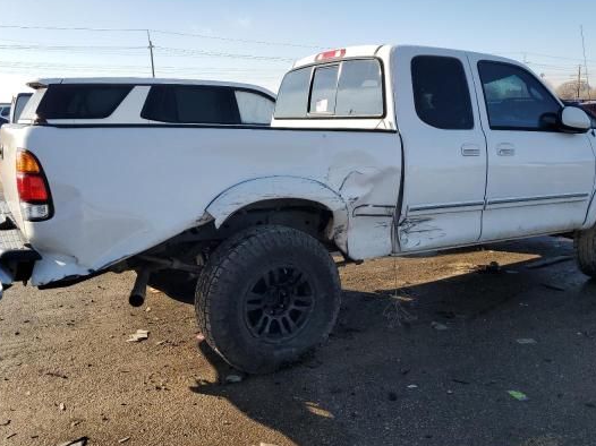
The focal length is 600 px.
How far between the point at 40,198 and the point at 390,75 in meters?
2.51

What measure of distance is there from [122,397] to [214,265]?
0.94 metres

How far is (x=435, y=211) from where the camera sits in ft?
14.2

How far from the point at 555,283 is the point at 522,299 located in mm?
706

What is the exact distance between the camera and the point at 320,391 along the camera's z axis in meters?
3.54

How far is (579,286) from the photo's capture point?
5631 mm

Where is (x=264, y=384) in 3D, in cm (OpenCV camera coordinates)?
(-20, 99, 365)

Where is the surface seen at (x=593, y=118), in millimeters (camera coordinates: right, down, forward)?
(2751, -976, 5544)

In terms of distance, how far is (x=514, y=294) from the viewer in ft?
17.7

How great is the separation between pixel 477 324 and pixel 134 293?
261 centimetres

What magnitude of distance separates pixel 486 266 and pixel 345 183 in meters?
3.13

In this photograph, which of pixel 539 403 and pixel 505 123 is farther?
pixel 505 123

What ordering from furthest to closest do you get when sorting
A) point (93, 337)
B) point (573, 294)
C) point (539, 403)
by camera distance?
point (573, 294)
point (93, 337)
point (539, 403)

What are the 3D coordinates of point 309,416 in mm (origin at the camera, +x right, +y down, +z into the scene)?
(65, 1059, 3251)

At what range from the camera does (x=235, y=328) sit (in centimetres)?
358

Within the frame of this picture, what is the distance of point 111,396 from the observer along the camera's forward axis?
3.51 metres

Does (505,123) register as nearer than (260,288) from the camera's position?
No

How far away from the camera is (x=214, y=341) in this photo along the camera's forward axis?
3.57 metres

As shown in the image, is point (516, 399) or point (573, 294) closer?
point (516, 399)

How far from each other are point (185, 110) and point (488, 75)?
5255 millimetres

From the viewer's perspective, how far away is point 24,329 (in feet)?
15.0

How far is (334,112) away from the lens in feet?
16.1

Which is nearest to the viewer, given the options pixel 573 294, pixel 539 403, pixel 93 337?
pixel 539 403
